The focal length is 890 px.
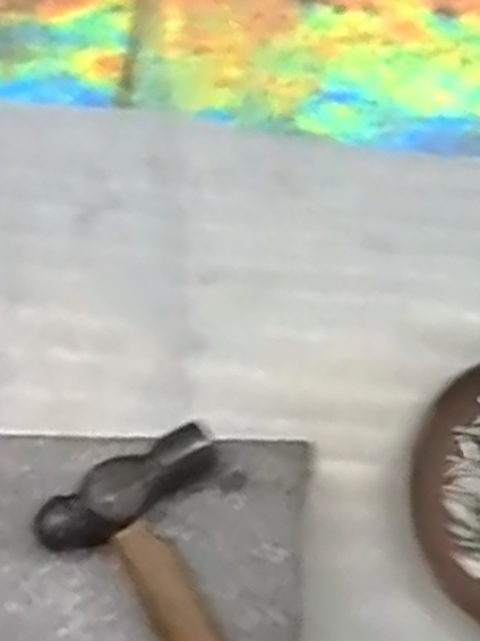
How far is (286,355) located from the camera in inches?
15.60

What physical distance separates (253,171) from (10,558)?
0.677ft

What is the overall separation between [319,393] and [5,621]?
156mm

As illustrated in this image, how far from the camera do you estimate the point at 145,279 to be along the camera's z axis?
40.6 cm

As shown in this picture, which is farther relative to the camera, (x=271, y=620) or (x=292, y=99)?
(x=292, y=99)

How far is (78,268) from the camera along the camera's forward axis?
40.5cm

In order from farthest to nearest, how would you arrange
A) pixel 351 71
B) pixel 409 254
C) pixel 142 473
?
pixel 351 71 → pixel 409 254 → pixel 142 473

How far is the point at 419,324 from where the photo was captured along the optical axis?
0.40 metres

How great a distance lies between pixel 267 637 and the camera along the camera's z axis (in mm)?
314

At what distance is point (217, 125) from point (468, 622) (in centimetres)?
24.9

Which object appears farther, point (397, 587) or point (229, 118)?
point (229, 118)

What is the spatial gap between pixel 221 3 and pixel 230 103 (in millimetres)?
64

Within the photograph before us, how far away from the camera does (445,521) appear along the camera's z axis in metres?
0.38

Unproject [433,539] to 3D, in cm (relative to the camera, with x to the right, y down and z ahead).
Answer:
(7.9, 8.9, 37.6)

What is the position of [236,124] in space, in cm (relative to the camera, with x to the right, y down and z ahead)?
(-0.2, -9.7, 43.6)

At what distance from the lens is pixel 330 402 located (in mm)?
390

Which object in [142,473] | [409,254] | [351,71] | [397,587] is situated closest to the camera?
[142,473]

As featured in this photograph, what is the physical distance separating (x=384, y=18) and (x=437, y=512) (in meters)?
0.25

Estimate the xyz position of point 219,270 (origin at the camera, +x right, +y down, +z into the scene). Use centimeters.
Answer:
(-1.0, -2.3, 40.8)

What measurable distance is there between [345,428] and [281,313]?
0.06 meters

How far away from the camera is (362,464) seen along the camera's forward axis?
1.252 feet

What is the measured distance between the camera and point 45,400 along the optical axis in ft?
1.27
